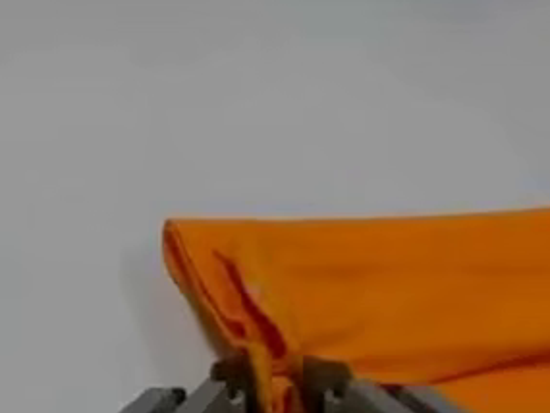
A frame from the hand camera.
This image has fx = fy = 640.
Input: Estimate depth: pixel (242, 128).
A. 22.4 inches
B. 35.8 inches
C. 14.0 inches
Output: C.
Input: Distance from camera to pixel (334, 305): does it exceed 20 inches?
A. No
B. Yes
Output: A.
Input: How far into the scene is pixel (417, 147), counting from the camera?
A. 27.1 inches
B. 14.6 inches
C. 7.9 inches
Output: B.
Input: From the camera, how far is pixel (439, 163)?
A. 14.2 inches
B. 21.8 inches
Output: A.
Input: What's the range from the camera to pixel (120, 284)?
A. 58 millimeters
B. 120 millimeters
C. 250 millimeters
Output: C.
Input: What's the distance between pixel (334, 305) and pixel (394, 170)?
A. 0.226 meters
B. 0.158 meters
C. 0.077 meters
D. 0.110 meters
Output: D.
